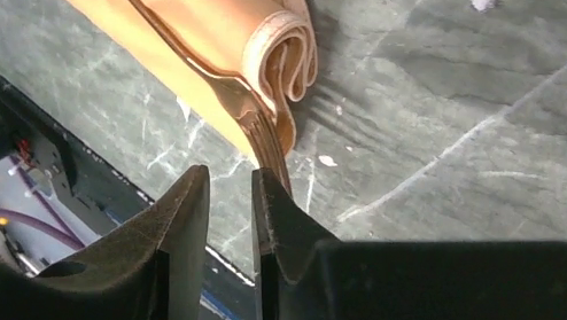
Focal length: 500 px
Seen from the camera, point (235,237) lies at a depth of 11.9 in.
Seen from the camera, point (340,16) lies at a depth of 6.5 in.
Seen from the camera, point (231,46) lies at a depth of 6.3 in.
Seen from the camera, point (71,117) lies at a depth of 14.4 in.
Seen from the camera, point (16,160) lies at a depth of 20.8 in.
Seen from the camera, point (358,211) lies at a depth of 8.6 in.
